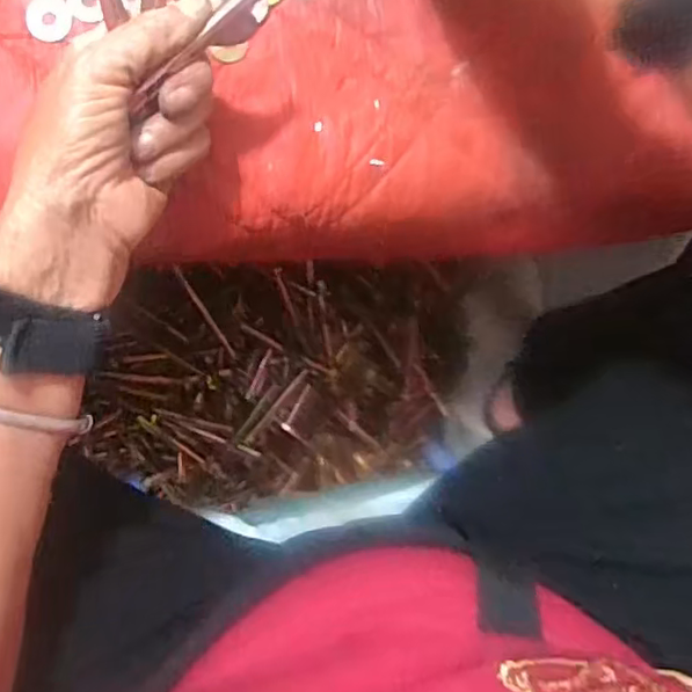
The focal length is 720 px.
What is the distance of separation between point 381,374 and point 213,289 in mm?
208

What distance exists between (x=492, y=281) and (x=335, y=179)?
49.4cm

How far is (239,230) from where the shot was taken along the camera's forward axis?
14.44 inches

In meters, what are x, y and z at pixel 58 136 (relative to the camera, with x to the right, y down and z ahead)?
(-0.110, -0.080, 0.249)

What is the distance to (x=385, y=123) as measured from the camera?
0.370 meters

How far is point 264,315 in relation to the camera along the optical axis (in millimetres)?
667

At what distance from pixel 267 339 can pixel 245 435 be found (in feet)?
0.307

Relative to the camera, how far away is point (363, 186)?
1.218 ft

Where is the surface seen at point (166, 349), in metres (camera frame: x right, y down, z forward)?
(-0.180, -0.002, 0.693)

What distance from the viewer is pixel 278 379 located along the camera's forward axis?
694 millimetres

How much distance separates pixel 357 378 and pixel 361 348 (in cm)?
3.0

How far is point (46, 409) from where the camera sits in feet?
0.932

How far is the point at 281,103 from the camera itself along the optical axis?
0.351 m

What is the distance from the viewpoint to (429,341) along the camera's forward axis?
32.04 inches

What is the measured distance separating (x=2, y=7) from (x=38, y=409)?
0.203 meters

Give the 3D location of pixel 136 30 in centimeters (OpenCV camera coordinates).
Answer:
(-8.3, -12.4, 25.4)

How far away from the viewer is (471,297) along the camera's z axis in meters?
0.828
